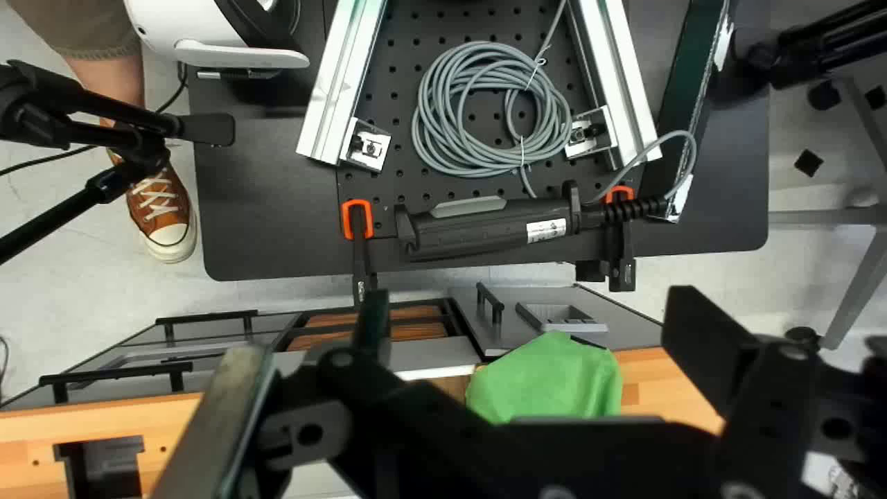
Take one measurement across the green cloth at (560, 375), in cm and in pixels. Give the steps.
Real size ≈ 19.7 cm
Endpoints: (471, 380), (618, 372)
Apparent size = √((618 - 471)² + (380 - 372)²) = 147 px
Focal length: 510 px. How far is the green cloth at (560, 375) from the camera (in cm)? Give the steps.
Distance from the camera = focal length · real size / apparent size = 510 · 19.7 / 147 = 68.3 cm
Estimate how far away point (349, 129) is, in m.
0.543
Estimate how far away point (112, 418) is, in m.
0.661
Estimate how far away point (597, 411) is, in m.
0.680
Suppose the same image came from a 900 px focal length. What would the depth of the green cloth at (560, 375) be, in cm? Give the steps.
Distance from the camera = focal length · real size / apparent size = 900 · 19.7 / 147 = 120.6 cm
